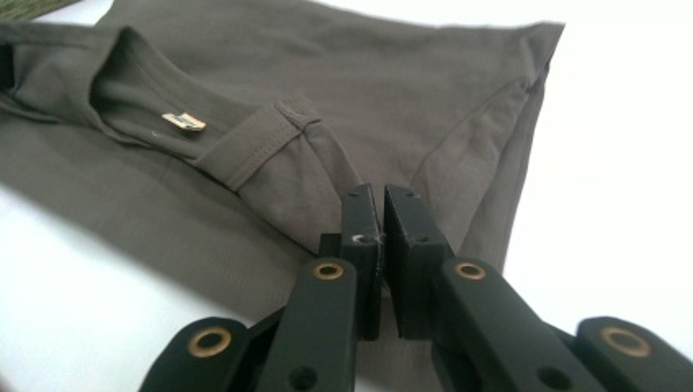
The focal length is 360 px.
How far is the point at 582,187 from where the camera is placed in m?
0.156

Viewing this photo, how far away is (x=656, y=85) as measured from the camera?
20.2 cm

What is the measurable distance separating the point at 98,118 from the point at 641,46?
1.085 feet

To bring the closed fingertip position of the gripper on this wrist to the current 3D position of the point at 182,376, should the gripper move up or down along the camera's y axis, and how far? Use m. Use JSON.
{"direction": "down", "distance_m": 0.018}

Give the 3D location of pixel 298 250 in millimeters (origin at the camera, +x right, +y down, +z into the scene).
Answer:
(-17, 20, 128)

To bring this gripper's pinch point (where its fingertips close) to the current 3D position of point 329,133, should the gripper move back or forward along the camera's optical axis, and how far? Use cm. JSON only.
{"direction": "forward", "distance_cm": 4.4}

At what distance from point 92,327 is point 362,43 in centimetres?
19.8

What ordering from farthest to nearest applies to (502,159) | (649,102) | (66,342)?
1. (649,102)
2. (502,159)
3. (66,342)

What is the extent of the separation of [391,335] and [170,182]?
0.125 m

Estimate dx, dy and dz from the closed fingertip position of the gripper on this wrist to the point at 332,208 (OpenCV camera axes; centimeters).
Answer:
(-1.3, -0.2, 1.2)

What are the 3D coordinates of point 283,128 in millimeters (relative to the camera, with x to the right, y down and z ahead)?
(-26, -28, 150)

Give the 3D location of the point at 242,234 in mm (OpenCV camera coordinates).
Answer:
(-40, 15, 136)

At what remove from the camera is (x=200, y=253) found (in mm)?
129

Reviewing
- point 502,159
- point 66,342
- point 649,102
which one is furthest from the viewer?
point 649,102

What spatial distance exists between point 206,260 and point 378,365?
0.230 ft

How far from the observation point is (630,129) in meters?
0.179

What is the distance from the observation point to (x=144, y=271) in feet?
0.412

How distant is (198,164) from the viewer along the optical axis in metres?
0.154

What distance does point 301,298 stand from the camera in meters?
0.062

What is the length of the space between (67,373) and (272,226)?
82 mm

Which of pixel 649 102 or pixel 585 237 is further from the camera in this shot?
pixel 649 102

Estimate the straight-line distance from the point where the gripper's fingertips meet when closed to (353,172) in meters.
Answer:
0.034

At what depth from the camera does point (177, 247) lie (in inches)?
5.24

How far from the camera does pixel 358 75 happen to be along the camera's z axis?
20.1 centimetres

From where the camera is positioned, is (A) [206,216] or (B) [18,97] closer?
(A) [206,216]

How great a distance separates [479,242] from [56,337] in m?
0.153

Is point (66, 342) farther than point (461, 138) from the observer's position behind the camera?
No
